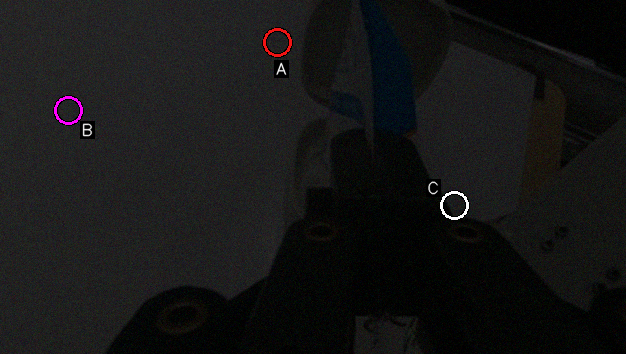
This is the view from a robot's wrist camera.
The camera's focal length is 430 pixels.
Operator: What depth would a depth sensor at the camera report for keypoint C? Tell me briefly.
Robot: The camera is separated from keypoint C by 356 millimetres.
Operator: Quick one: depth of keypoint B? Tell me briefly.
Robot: Measured from the camera, keypoint B is 353 millimetres away.
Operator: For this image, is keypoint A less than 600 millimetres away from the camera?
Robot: Yep.
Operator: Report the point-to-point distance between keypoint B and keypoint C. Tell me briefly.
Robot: The distance from keypoint B to keypoint C is 322 millimetres.
